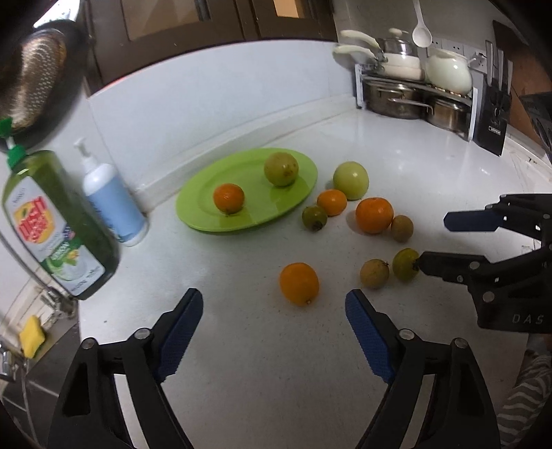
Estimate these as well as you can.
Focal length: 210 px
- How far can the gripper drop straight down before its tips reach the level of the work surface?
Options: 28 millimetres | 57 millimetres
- 57 millimetres
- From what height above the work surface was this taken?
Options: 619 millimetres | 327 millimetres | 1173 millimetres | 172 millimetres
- 172 millimetres
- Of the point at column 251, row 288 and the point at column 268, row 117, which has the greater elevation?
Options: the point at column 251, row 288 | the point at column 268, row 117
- the point at column 268, row 117
